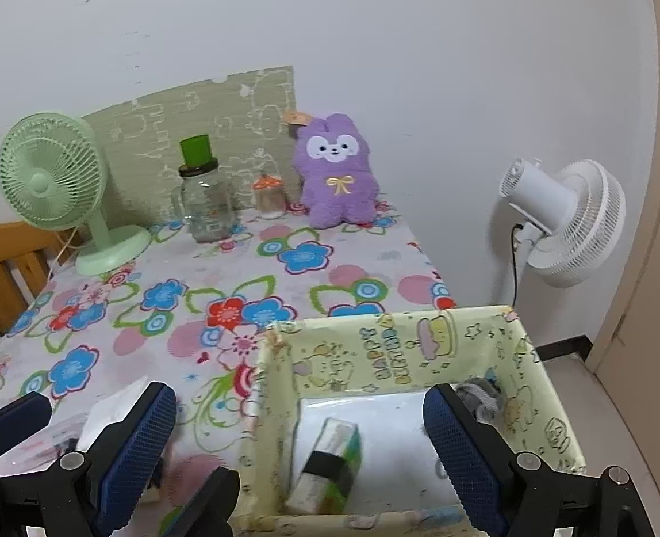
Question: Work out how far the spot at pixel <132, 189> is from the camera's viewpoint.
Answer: ~0.673 m.

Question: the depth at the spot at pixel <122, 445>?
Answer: ~0.070 m.

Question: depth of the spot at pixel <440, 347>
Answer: ~0.267 m.

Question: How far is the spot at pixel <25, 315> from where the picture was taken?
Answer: ~0.463 m.

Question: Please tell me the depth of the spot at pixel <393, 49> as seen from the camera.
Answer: ~0.594 m.

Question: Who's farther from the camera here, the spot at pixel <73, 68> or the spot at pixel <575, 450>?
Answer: The spot at pixel <73, 68>.

